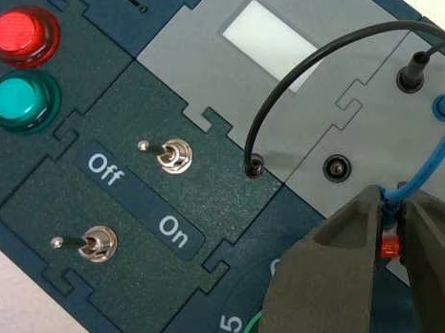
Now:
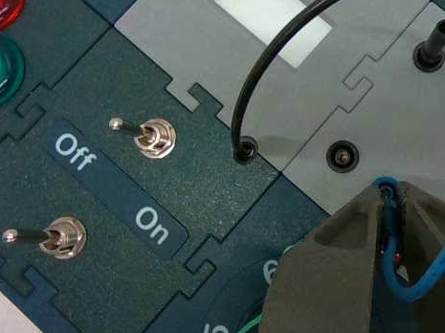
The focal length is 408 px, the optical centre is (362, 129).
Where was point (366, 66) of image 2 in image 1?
[355, 89]
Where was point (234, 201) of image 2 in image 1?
[244, 209]
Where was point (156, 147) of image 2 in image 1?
[176, 164]
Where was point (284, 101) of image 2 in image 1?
[285, 121]
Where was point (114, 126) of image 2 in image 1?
[141, 148]
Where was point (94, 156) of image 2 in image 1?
[122, 172]
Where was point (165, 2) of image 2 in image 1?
[180, 37]
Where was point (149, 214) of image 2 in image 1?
[171, 222]
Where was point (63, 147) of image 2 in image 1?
[95, 166]
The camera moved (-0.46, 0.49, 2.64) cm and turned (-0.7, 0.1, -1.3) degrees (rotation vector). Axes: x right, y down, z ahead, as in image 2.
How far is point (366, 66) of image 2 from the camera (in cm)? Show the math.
In image 1: (355, 89)
Lens distortion: small
Corrected for the turn = (355, 89) rotated by (0.7, -0.1, 1.3) degrees = (355, 84)
Disparity in y = 84 - 66 = 18 px
Pixels from centre = 84 - 129 = -45 px
Depth = (focal length * move down - pixels from centre * move ahead) / disparity = (408 * 0.49 - (-45) * 2.64) / 18 = (199.92 - (-118.8)) / 18 = 318.72 / 18 = 17.7 cm
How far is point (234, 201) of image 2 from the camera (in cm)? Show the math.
In image 1: (244, 209)
Lens distortion: small
Corrected for the turn = (244, 209) rotated by (0.7, -0.1, 1.3) degrees = (242, 201)
Disparity in x = 242 - 234 = 8 px, too small to triangulate
Estimated depth ~ 16.7 cm
